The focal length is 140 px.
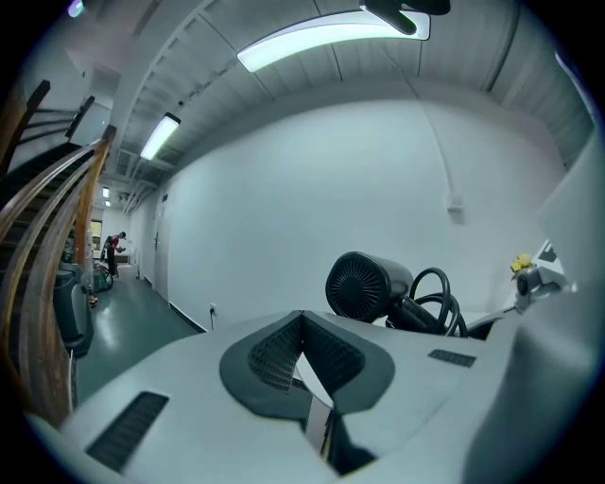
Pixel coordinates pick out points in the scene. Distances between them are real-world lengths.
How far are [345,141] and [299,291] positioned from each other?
1074 millimetres

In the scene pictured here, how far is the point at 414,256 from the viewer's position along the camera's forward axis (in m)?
0.649

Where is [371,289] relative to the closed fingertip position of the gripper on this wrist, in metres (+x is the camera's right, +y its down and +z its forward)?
(0.058, -0.006, 0.015)

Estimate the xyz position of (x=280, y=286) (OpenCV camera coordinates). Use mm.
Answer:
(-146, 313, 937)

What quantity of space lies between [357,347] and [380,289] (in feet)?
0.266

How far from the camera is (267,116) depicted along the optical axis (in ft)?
3.909

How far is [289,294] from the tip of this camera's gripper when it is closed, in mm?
855

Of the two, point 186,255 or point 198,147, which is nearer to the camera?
point 186,255

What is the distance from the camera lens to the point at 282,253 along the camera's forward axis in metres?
0.953

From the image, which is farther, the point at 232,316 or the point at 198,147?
the point at 198,147

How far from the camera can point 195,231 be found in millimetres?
1425

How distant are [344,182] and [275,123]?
3.180 ft

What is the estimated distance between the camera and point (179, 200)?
173.0 centimetres

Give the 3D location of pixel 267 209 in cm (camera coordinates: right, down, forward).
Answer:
(-25.2, -23.6, 103.5)

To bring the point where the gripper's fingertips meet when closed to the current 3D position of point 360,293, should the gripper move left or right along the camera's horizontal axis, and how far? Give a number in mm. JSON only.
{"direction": "right", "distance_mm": 50}

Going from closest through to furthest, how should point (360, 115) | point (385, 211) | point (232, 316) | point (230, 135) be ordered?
1. point (385, 211)
2. point (360, 115)
3. point (232, 316)
4. point (230, 135)

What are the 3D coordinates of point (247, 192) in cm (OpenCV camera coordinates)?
(-46.5, -41.5, 113.9)

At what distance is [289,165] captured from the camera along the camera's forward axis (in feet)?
3.291

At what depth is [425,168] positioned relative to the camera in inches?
25.56

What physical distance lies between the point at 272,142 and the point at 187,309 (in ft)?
7.009

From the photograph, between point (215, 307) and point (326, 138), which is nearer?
point (326, 138)

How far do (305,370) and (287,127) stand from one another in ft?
5.094

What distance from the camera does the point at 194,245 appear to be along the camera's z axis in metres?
1.412

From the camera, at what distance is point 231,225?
3.857ft

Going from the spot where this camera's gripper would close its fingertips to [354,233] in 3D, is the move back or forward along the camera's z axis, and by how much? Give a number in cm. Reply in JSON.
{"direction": "forward", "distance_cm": 67.9}

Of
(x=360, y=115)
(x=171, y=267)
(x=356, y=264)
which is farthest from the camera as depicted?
(x=171, y=267)

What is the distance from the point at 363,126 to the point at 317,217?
77.1 cm
